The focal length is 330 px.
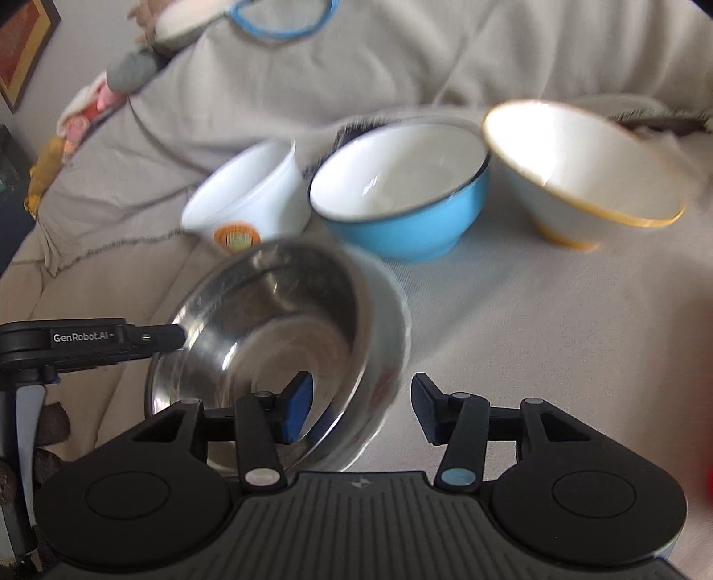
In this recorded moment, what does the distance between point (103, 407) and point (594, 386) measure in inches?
19.37

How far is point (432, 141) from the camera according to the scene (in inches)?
9.80

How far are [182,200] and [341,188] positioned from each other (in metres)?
0.47

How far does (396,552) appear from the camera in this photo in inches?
1.50

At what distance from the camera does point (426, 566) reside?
0.115 feet

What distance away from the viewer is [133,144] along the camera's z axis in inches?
21.23

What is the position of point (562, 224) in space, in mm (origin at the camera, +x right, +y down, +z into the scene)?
(123, -46, 173)

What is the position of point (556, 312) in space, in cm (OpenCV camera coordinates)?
(12.0, 0.7, 17.9)

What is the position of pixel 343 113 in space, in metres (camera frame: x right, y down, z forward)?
(-0.026, -0.271, 0.430)

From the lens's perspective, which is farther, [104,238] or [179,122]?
[104,238]

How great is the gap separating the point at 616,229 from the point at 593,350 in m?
0.07

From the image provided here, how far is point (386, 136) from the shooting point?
0.884ft

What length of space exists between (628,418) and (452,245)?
16.9 cm

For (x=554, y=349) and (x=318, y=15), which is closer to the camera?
(x=554, y=349)

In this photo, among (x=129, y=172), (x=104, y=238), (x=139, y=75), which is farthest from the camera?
(x=104, y=238)

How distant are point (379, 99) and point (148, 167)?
0.52 metres

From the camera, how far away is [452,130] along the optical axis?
9.01 inches

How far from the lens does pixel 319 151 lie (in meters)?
0.41

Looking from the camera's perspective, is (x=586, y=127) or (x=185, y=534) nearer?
(x=185, y=534)

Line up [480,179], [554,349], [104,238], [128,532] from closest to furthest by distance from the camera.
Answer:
[128,532]
[554,349]
[480,179]
[104,238]

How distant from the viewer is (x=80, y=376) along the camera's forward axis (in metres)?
0.36

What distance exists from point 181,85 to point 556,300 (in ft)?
1.97

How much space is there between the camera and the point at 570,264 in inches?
7.62
